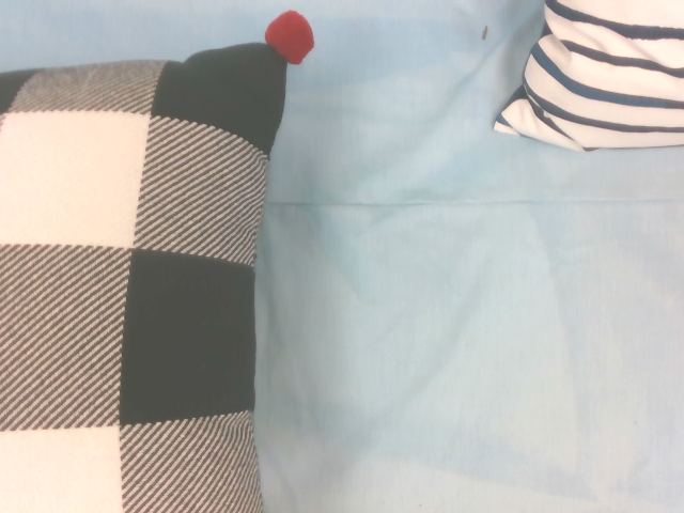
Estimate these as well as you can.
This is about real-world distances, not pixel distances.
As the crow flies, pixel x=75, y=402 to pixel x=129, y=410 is 1.7 cm.
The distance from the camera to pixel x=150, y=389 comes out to 21.7 cm.
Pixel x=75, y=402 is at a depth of 21.0 cm.
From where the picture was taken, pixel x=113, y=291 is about 21.5 cm away.
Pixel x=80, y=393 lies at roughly 21.0 cm from the camera.
